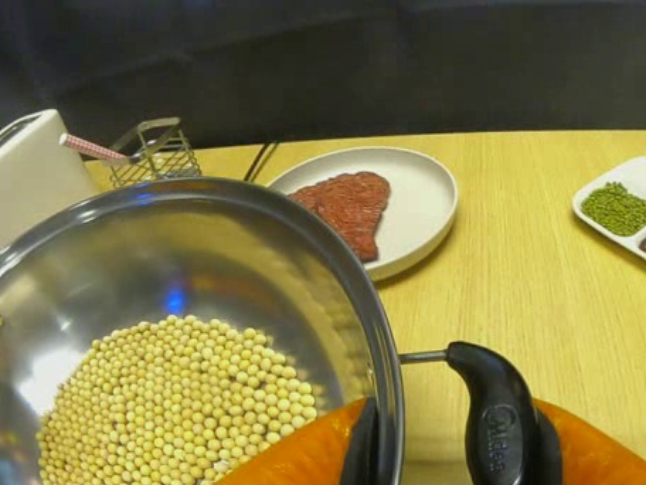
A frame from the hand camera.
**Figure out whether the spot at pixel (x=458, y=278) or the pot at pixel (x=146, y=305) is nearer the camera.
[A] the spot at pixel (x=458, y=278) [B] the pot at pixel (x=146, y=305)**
[B]

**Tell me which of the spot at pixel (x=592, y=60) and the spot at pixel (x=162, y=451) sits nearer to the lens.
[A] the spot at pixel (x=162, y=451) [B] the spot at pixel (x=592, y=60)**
[A]

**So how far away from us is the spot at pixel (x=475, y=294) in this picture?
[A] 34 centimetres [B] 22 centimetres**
[A]

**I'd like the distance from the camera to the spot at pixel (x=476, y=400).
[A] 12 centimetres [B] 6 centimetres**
[A]

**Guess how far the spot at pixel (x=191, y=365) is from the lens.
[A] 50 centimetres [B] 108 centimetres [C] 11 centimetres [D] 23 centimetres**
[D]

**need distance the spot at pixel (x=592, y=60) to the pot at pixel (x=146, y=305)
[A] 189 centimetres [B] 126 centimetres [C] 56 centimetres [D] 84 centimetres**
[C]

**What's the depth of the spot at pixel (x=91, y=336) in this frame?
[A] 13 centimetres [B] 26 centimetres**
[B]

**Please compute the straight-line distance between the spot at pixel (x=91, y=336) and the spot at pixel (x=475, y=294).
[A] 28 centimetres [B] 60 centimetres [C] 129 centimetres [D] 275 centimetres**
[A]

